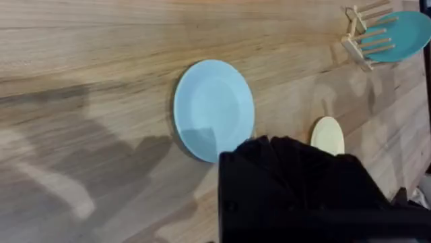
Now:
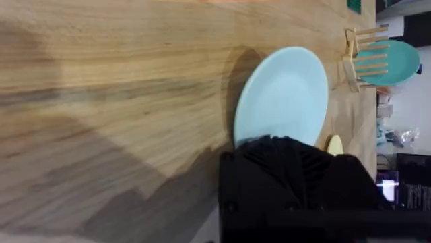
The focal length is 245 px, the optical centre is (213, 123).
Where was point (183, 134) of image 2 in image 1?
[114, 119]
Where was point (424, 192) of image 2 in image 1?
out of view
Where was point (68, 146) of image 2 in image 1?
[22, 128]
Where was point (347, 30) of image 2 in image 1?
[346, 8]
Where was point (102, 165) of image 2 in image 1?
[46, 139]
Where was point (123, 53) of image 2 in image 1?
[57, 71]
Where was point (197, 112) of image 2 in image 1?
[127, 103]
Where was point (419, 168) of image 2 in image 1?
out of view
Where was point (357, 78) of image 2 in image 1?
[365, 57]
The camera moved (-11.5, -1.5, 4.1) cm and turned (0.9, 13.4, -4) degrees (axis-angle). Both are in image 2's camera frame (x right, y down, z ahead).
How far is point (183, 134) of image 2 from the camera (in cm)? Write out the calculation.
Match in image 1: (114, 119)
Lens distortion: small
Without the rotation = (114, 119) rotated by (-0.9, -13.4, 4) degrees = (39, 113)
Disparity in x = 39 - 183 = -144 px
Pixels from centre = 39 - 213 = -174 px
Depth = (focal length * move right - pixels from centre * move ahead) / disparity = (245 * (-11.5) - (-174) * 4.1) / (-144) = (-2817.5 - (-713.4)) / (-144) = -2104.1 / (-144) = 14.6 cm
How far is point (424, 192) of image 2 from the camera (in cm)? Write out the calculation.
Match in image 1: out of view, so can't triangulate
Depth ≈ 201.8 cm
